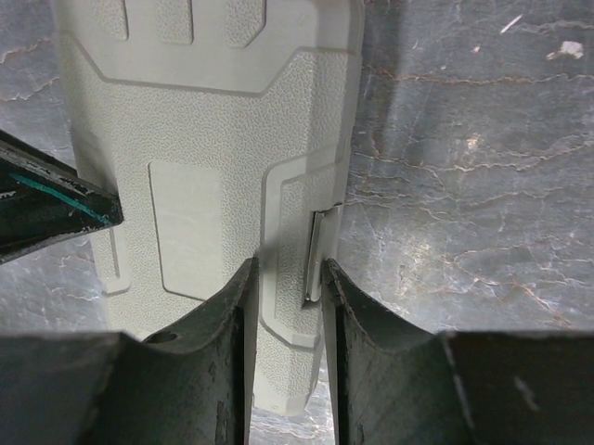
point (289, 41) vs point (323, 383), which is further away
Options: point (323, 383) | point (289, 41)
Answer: point (289, 41)
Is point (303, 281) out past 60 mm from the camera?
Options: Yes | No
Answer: Yes
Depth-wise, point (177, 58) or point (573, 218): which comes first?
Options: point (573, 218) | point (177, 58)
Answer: point (177, 58)
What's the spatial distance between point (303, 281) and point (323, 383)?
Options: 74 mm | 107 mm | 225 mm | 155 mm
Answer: 74 mm
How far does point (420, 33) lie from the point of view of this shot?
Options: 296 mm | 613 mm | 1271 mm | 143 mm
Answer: 143 mm
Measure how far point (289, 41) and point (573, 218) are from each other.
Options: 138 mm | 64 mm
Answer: 138 mm
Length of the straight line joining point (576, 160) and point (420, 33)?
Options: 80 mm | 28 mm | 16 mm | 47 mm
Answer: 80 mm
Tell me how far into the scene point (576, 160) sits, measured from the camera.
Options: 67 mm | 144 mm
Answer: 144 mm
